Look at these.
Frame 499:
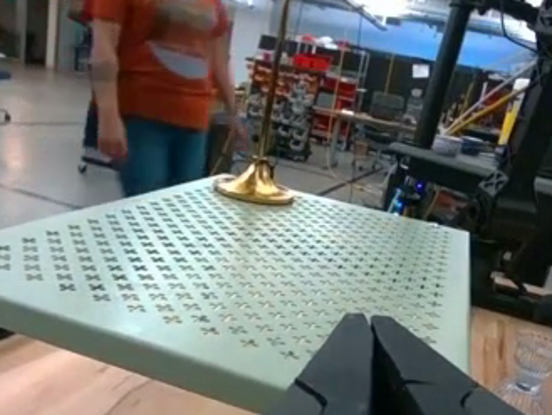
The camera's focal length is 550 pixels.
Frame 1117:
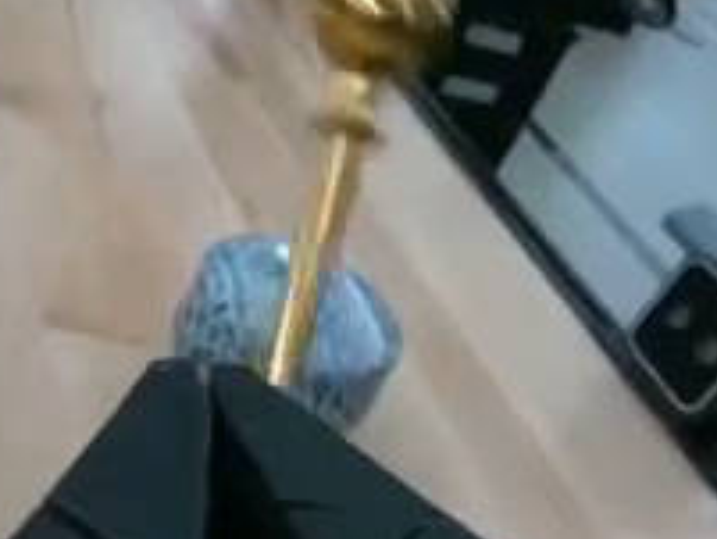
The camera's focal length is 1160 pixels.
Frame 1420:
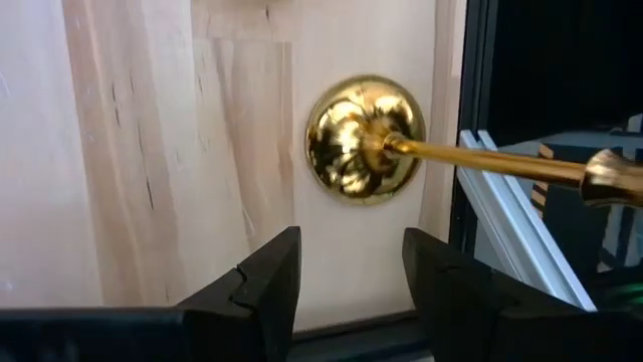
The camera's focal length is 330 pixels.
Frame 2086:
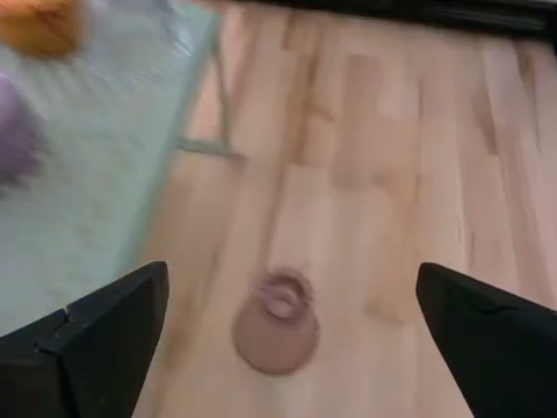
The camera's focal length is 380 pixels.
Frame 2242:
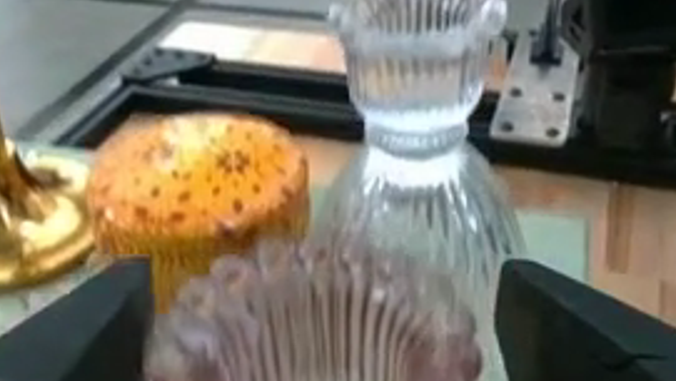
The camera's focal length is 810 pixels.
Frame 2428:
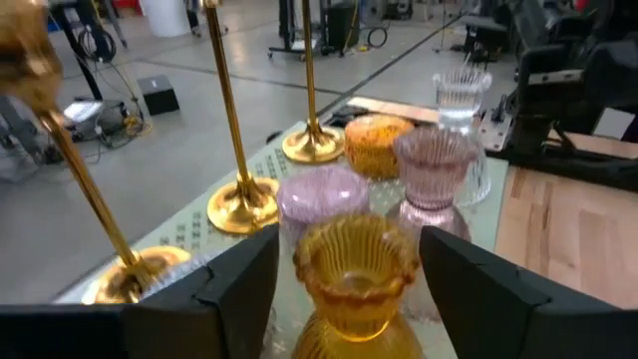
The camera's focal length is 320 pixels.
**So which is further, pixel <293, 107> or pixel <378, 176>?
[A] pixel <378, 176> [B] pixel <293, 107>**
[B]

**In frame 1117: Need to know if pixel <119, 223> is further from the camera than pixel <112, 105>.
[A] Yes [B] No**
[B]

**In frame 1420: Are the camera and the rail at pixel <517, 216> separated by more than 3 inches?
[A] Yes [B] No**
[A]

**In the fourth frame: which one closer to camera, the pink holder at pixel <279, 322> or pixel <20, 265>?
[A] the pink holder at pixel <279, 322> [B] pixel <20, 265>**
[B]

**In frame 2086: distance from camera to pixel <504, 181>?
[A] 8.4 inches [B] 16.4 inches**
[B]

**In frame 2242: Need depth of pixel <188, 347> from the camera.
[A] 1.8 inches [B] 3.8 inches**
[B]

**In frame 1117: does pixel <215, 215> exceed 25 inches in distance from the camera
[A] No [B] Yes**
[A]

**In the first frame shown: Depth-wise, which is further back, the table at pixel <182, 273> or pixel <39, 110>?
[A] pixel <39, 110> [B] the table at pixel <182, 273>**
[A]

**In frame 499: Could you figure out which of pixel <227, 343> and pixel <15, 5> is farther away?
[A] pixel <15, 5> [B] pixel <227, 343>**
[A]

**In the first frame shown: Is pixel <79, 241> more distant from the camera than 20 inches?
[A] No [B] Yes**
[A]

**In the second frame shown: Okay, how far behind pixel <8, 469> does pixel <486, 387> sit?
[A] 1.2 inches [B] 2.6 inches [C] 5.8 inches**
[C]

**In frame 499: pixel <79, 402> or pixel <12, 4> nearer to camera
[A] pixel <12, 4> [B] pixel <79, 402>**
[B]

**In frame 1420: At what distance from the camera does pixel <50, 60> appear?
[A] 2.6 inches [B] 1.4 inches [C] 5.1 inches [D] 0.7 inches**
[C]

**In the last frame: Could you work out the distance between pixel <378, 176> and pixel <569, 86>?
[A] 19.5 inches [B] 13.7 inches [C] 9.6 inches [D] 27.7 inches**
[C]

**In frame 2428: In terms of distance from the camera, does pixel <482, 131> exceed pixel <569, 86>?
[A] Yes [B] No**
[A]

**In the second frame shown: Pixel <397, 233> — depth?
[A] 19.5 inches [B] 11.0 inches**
[A]

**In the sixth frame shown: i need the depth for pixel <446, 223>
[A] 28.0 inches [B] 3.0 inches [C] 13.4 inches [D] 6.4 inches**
[D]

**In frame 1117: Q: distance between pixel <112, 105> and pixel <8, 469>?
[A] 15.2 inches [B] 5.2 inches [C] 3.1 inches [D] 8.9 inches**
[D]

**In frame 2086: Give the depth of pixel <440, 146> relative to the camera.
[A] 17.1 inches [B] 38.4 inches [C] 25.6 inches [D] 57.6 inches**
[A]

